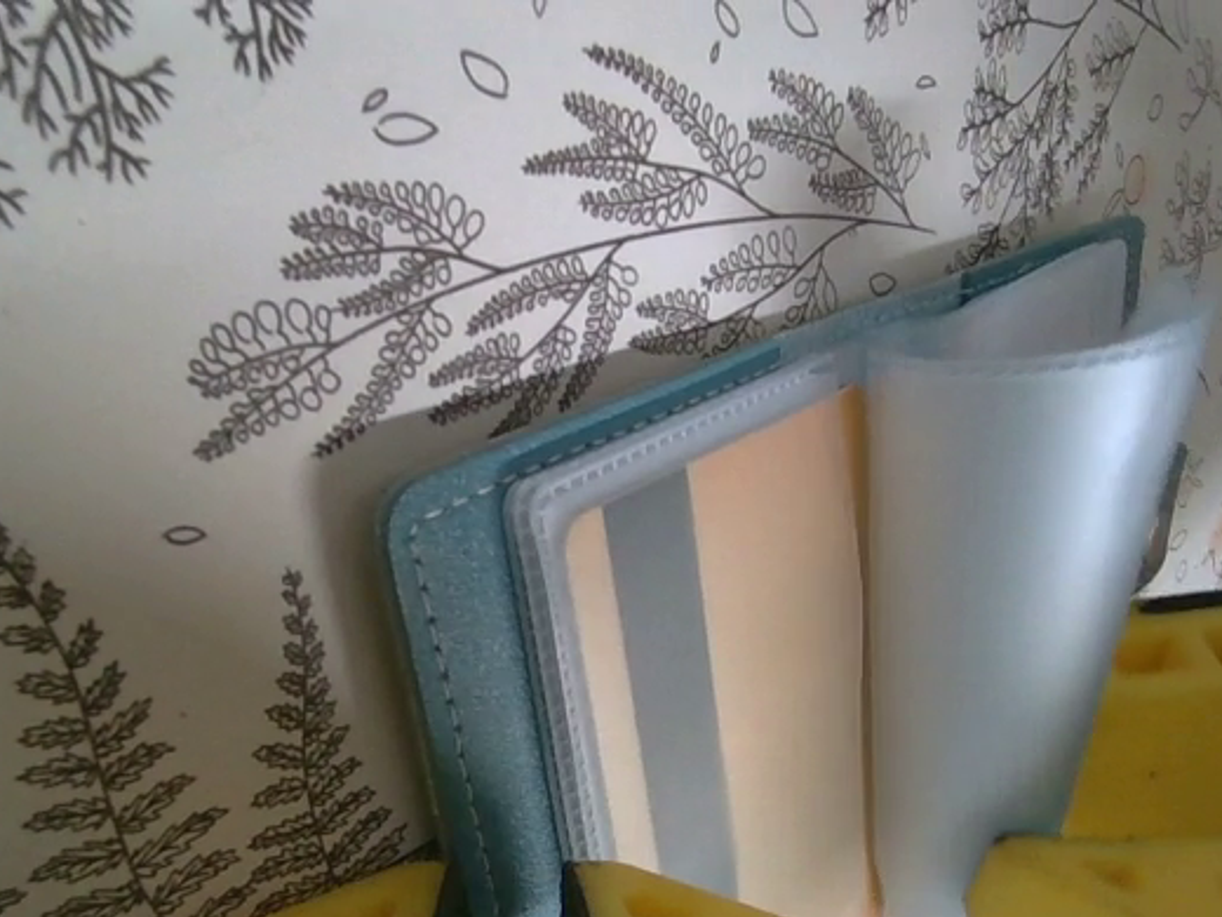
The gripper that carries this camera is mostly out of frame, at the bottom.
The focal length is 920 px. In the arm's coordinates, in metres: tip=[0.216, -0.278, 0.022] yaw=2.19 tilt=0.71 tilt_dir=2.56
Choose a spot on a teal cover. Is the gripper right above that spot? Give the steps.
Teal cover: at (457, 708)
Where the gripper would land: (516, 900)
Gap right in the image ~ -0.006 m
Gap up in the image ~ 0.021 m
Image right, in the arm's axes = (cos(yaw), sin(yaw)) = (cos(2.19), sin(2.19)) = (-0.580, 0.814)
Image up, in the arm's axes = (-sin(yaw), cos(yaw)) = (-0.814, -0.580)
Move = gap right * image right + gap up * image up = -0.006 * (-0.580, 0.814) + 0.021 * (-0.814, -0.580) = (-0.014, -0.017) m
Goal = tip + move = (0.216, -0.278) + (-0.014, -0.017) = (0.202, -0.295) m
Length of the move = sqrt((-0.014)**2 + (-0.017)**2) = 0.022 m
Lined up (within 0.02 m)? 0.022 >= 0.02, so no
